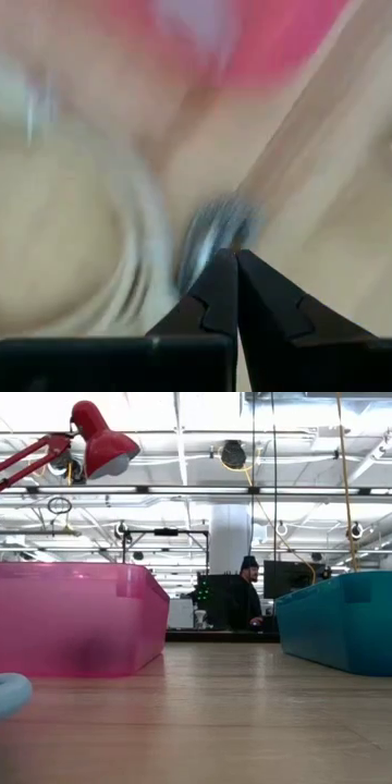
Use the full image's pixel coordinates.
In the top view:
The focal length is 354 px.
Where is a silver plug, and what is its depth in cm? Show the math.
Position in the image: (213, 228)
Edge pixels: (177, 263), (253, 204)
Size in the image = sqrt((253 - 177)**2 + (263 - 204)**2) = 96 px
Actual size ~ 5.1 cm
Distance = focal length * actual size / size in the image = 354 * 5.1 / 96 = 18.8 cm
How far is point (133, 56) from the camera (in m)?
0.174
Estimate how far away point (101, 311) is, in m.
0.187
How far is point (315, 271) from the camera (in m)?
0.196
